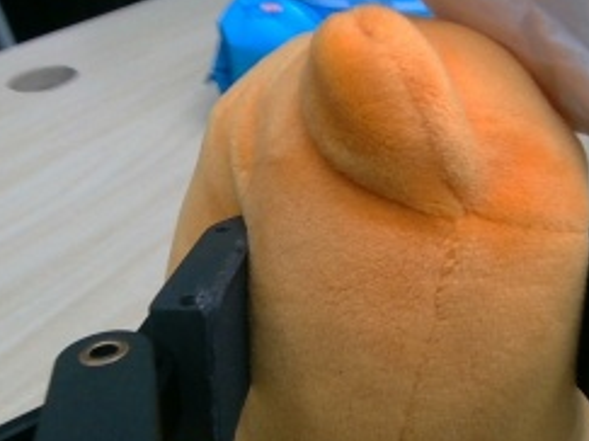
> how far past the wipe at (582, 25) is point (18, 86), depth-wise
36.3 centimetres
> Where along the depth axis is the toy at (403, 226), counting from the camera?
7.4 centimetres
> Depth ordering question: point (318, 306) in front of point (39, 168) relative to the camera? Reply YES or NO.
YES
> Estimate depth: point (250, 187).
8.9 centimetres
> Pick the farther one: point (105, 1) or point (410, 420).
Point (105, 1)
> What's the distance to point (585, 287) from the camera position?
7.9 centimetres
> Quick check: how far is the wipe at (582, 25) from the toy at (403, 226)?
4.1 centimetres
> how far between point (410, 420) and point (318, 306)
2.1 centimetres
